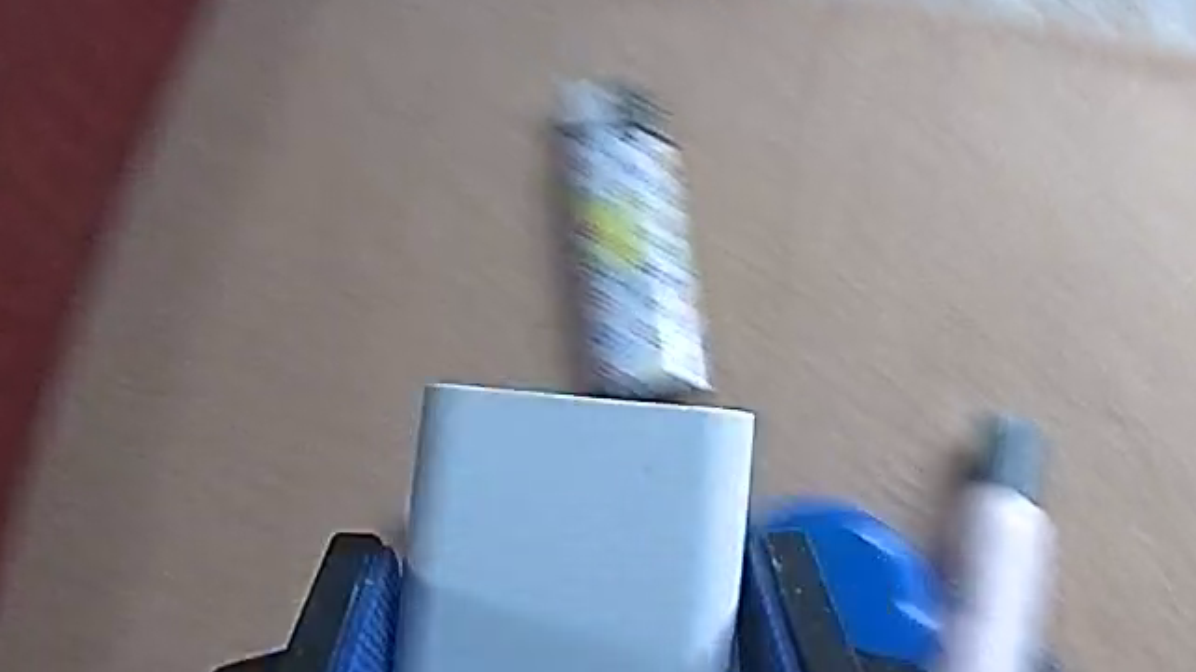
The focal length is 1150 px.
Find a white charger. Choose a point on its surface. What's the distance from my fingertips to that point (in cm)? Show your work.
Where the fingertips would meet: at (571, 585), depth ≈ 12.9 cm
White charger: at (574, 551), depth ≈ 10.6 cm
Forward = object depth - fingertip depth = 10.6 - 12.9 = -2.3 cm
Right of the fingertips ≈ 0.0 cm
Down from the fingertips ≈ -1.0 cm
Total distance = √(forward² + right² + down²) = √((-2.3)² + 0.0² + (-1.0)²) = 2.5 cm
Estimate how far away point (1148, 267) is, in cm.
25.1
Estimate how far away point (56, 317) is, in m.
0.281
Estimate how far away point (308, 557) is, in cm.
25.2
